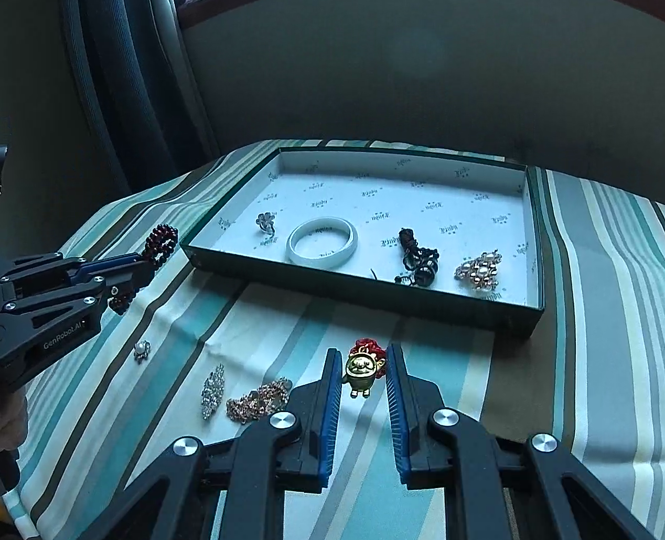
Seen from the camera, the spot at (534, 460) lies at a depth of 5.4 cm.
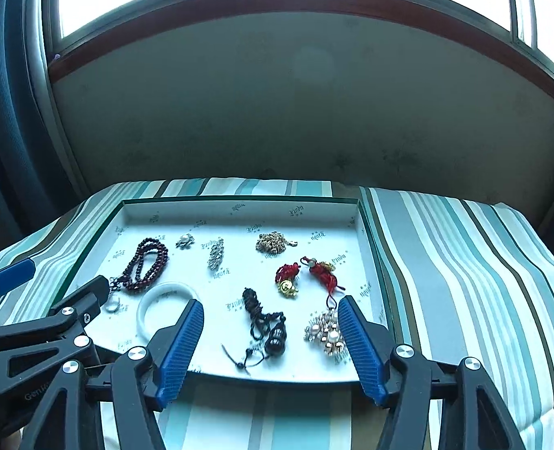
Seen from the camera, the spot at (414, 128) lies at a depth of 53.7 cm.
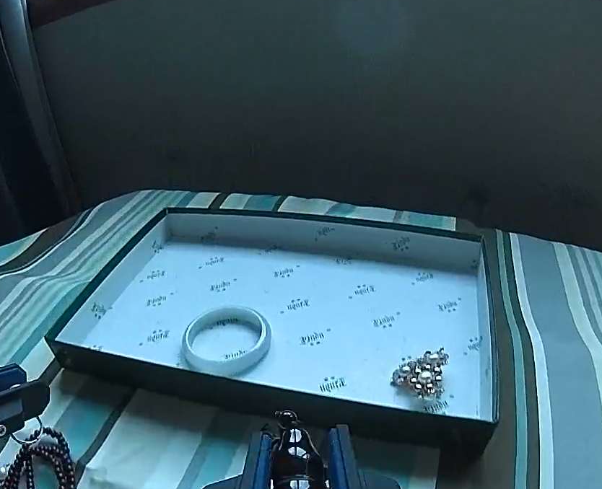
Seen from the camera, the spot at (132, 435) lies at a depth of 25.6 cm.
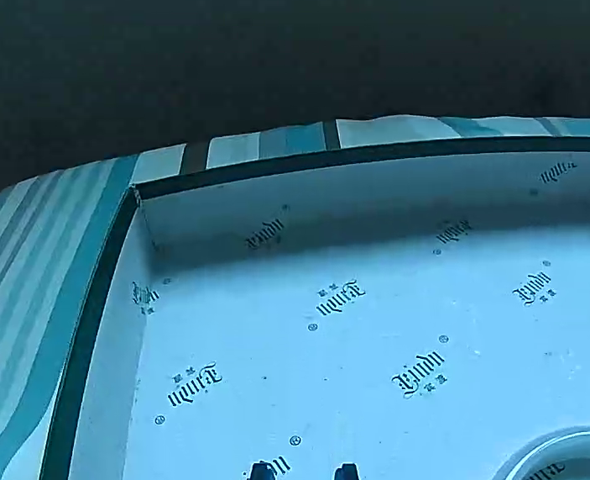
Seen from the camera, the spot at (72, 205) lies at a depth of 30.0 cm.
